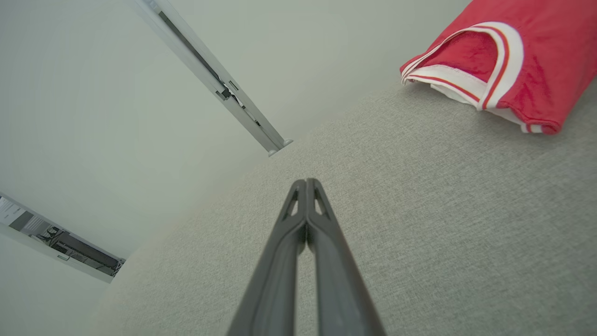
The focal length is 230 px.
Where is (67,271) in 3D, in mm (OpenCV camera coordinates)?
(-841, 375, 798)

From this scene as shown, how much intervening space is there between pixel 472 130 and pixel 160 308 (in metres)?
0.44

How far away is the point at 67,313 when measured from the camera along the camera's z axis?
73.7 centimetres

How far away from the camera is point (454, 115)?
24.0cm

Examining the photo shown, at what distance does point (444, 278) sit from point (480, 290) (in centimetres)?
2.0

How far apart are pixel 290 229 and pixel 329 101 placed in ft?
2.36

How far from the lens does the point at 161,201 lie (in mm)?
944

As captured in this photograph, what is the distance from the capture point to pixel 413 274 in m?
0.17

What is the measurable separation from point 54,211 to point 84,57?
72.4cm

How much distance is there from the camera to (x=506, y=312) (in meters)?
0.12

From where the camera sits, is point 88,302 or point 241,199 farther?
point 88,302

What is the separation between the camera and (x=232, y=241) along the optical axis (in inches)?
12.62

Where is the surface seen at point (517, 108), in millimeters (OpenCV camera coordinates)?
(170, -46, 171)

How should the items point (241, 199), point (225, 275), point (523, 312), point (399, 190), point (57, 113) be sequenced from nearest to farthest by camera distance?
point (523, 312) → point (399, 190) → point (225, 275) → point (241, 199) → point (57, 113)

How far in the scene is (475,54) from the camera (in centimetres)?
22.9

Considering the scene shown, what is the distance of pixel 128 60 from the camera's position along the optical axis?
25.55 inches

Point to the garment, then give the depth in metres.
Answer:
[522, 60], 0.177 metres

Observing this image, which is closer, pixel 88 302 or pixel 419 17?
pixel 419 17
